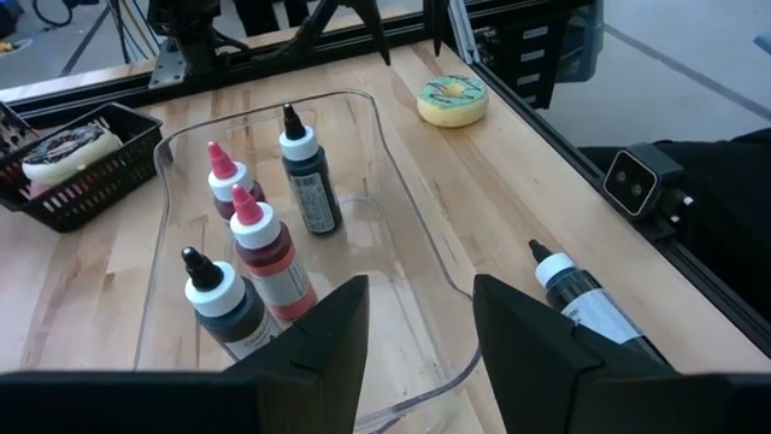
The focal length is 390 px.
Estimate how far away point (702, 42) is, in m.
2.161
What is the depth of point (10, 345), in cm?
30.8
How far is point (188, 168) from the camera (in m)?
0.449
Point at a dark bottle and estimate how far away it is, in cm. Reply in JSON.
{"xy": [576, 295], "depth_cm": 25.4}
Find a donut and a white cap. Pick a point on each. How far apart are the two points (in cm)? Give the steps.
Donut: pixel (453, 98), depth ≈ 44.2 cm
White cap: pixel (215, 301), depth ≈ 20.4 cm
Offset across the image ≈ 24.5 cm
Depth offset = 44.2 - 20.4 = 23.8 cm
Total distance = sqrt(offset across the image^2 + depth offset^2) = sqrt(24.5^2 + 23.8^2) = 34.2 cm
